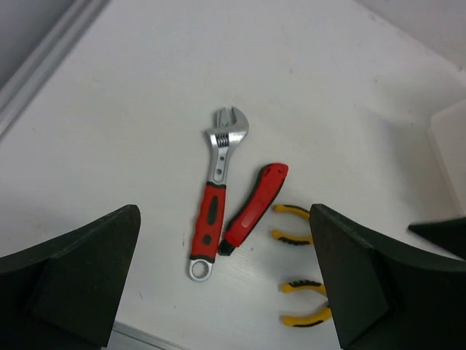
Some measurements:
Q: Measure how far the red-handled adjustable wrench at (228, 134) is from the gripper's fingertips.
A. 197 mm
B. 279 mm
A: B
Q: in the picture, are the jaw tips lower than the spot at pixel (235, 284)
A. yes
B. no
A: B
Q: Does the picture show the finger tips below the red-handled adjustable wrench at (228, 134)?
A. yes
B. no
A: A
